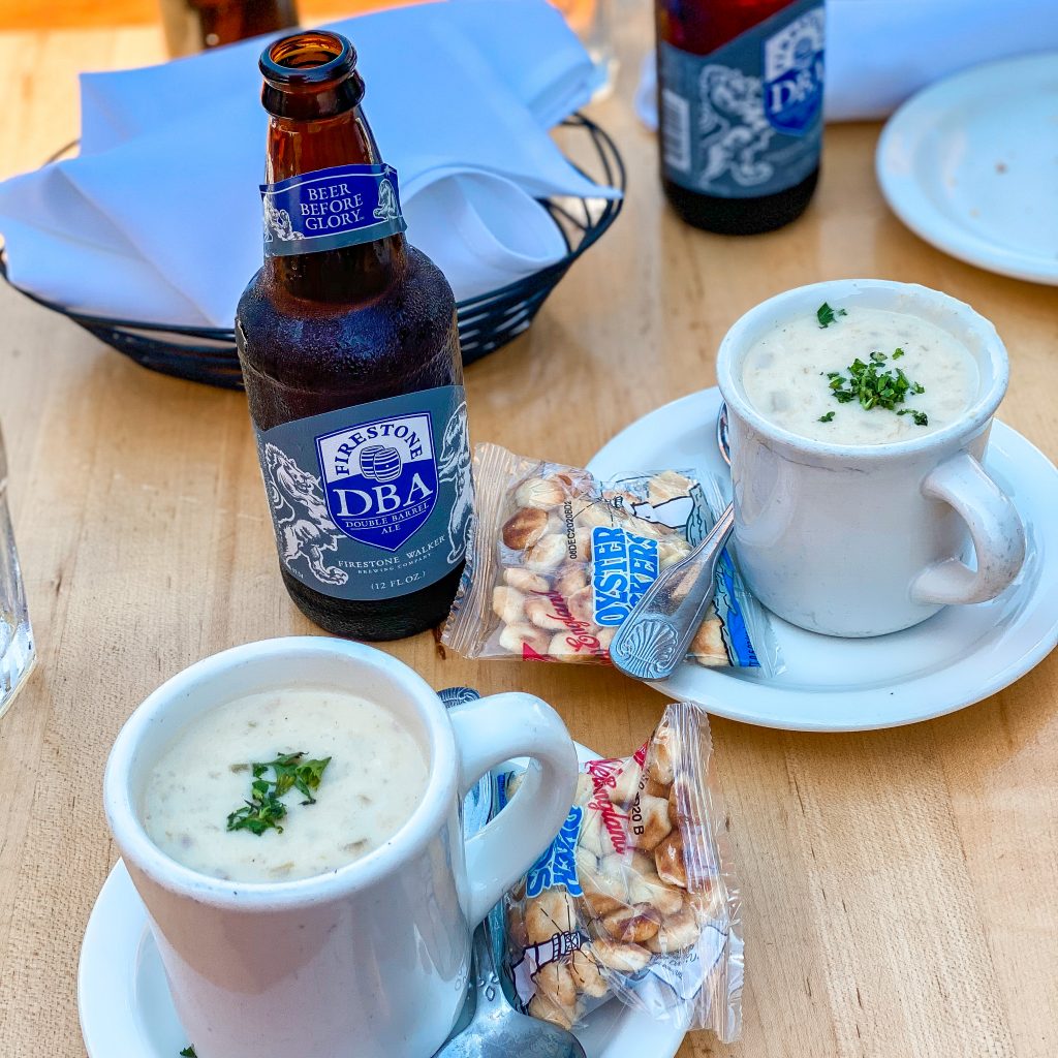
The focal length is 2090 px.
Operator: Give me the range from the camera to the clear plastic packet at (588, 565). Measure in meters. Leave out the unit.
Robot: 0.630
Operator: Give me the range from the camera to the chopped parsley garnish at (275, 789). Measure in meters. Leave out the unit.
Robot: 0.494
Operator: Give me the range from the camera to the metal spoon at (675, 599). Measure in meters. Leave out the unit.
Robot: 0.616
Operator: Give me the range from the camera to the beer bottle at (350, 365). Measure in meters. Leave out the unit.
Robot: 0.588
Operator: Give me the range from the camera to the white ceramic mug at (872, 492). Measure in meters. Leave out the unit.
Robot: 0.588
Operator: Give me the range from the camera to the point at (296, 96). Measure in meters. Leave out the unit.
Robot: 0.561
